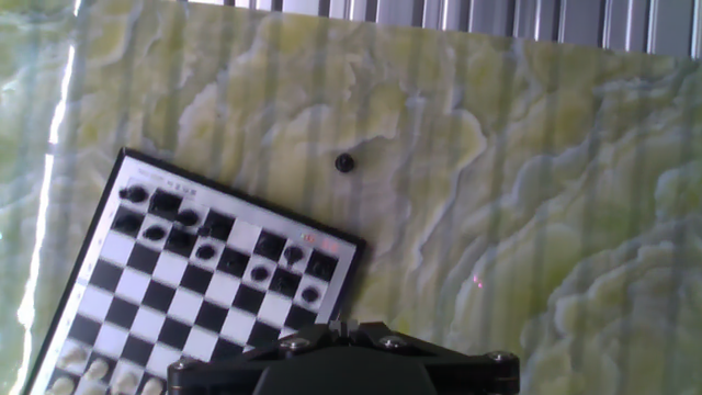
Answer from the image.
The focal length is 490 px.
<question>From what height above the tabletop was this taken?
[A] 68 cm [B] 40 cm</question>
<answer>[B] 40 cm</answer>
